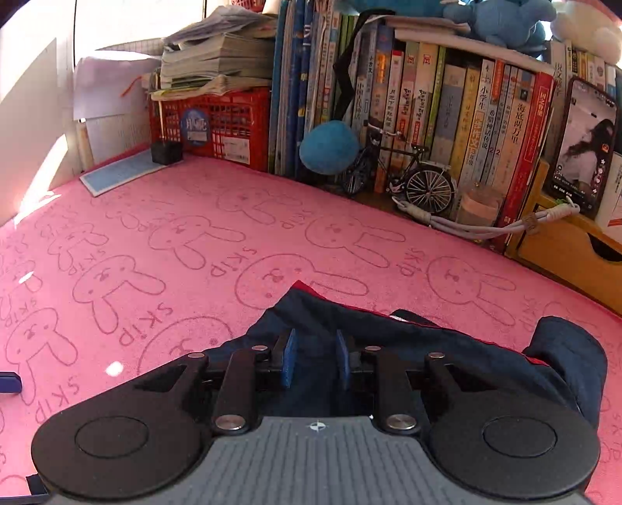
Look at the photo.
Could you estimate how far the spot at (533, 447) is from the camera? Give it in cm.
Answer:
Roughly 4.0 cm
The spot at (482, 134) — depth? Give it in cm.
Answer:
Roughly 30.0 cm
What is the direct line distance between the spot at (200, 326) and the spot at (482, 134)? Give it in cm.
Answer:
Roughly 37.3 cm
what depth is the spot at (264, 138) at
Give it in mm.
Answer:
Roughly 413 mm
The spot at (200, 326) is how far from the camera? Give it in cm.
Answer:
Roughly 21.1 cm
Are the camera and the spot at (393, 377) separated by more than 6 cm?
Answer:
Yes
